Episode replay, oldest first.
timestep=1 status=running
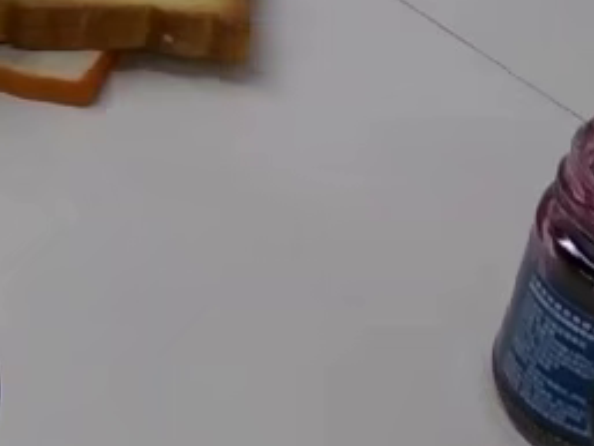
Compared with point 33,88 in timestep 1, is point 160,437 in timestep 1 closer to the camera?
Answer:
yes
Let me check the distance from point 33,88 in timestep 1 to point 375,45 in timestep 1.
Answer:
Around 15.1 cm.
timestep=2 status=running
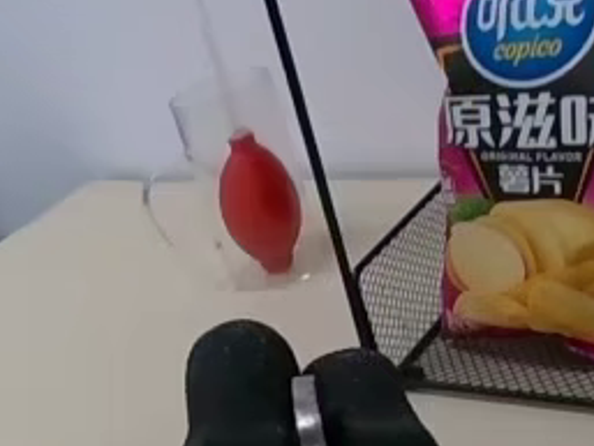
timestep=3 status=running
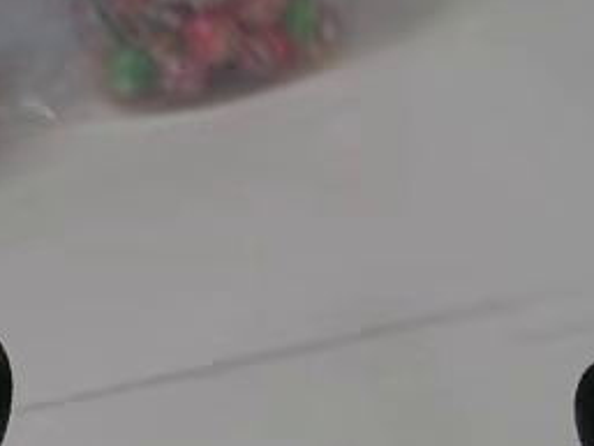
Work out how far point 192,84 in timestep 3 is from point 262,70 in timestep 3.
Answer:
Estimated: 3.4 cm.
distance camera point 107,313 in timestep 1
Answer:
Around 28.0 cm.
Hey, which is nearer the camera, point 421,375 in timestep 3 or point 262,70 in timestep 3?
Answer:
Going with point 421,375 in timestep 3.
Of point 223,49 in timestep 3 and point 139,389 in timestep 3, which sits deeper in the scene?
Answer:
Point 223,49 in timestep 3 lies farther out.
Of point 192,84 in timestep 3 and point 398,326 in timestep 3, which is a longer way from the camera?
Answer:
It would be point 192,84 in timestep 3.
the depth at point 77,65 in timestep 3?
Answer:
The depth is 47.9 cm.
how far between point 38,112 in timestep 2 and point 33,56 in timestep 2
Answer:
Best guess: 6.0 cm.
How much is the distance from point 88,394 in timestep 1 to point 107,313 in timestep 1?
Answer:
Roughly 3.4 cm.
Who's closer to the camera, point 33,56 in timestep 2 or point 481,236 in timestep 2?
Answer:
Point 481,236 in timestep 2 is the nearer one.
